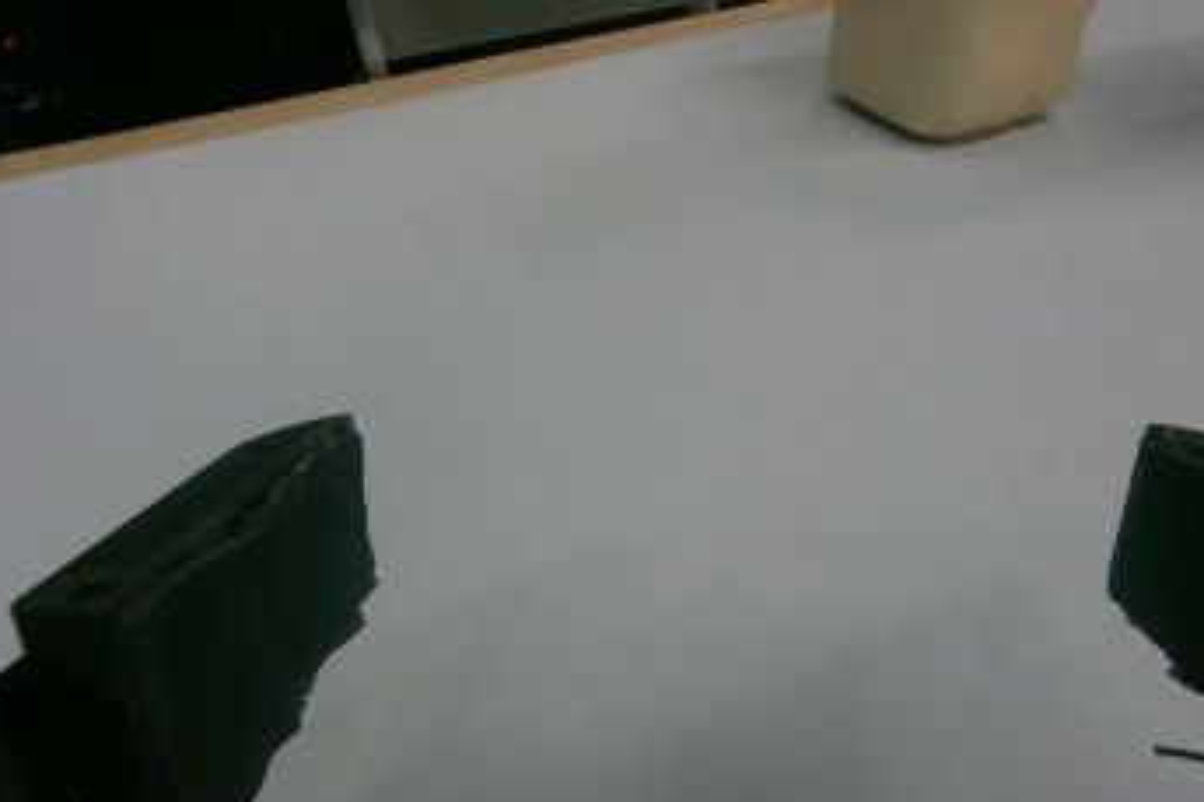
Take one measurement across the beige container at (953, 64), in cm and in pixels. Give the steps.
Real span ~ 9.7 cm
Edge pixels: (831, 70), (1072, 70)
Span in pixels = 1072 - 831 = 241 px
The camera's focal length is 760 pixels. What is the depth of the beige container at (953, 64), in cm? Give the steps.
Depth = focal length * real span / span in pixels = 760 * 9.7 / 241 = 30.6 cm
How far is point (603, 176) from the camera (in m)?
0.300
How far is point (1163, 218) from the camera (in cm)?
26.2
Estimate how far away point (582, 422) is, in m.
0.198
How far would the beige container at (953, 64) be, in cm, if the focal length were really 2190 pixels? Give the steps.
Depth = focal length * real span / span in pixels = 2190 * 9.7 / 241 = 88.1 cm
